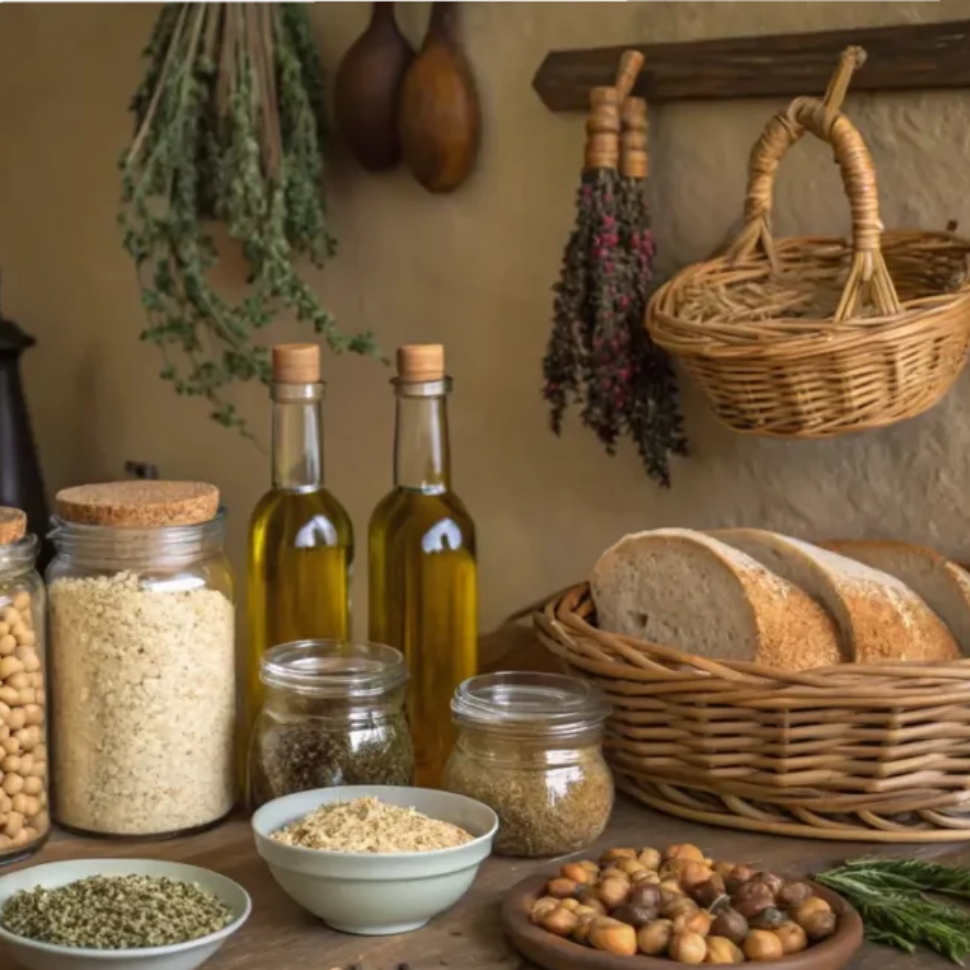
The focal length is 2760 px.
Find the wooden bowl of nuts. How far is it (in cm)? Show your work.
Pixel: (680, 926)
Edge pixels: (503, 914), (858, 937)
Size in pixels = √((858 - 503)² + (937 - 914)²) = 356 px
True size ≈ 18.7 cm
Distance from the camera = focal length × true size / size in pixels = 2760 × 18.7 / 356 = 145.0 cm
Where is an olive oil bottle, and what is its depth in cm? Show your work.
Pixel: (295, 532)
Edge pixels: (245, 795), (310, 343)
Size in pixels = √((310 - 245)² + (795 - 343)²) = 457 px
True size ≈ 27.6 cm
Distance from the camera = focal length × true size / size in pixels = 2760 × 27.6 / 457 = 166.7 cm
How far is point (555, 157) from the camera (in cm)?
201.7
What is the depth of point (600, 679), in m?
1.65
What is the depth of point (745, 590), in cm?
163.8
